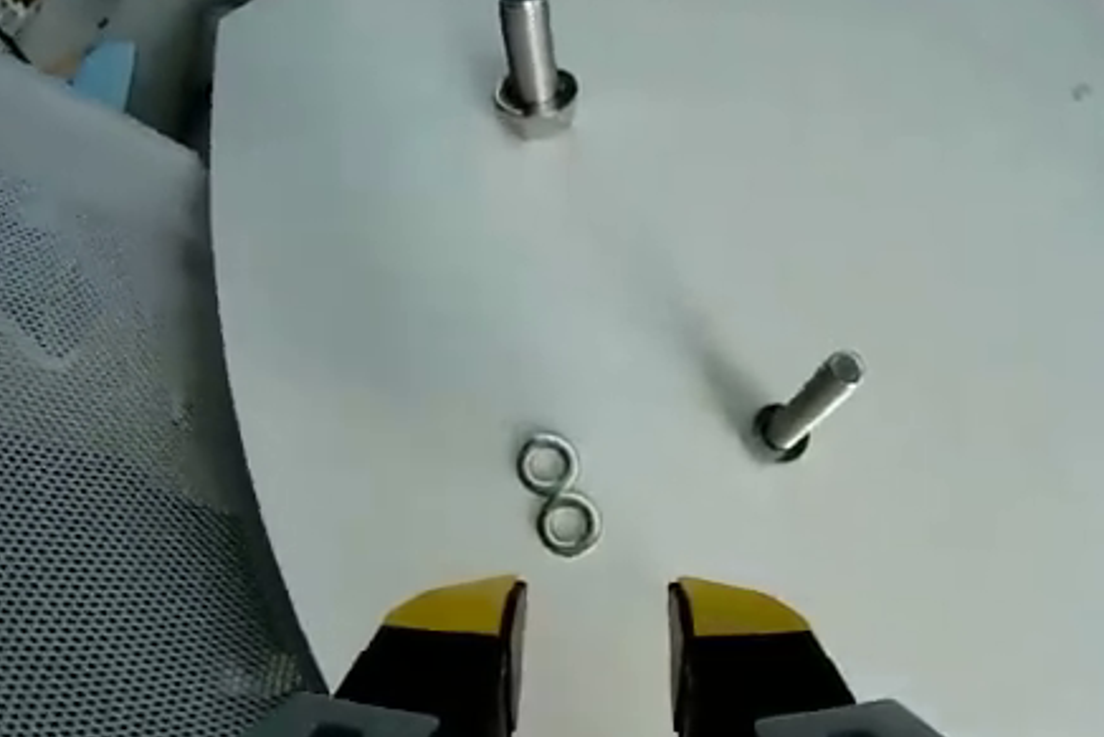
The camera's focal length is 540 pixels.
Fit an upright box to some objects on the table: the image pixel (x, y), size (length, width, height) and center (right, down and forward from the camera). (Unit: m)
1. silver metal bolt: [786, 429], [0.017, 0.010, 0.062], [0.066, 0.014, 0.131] m

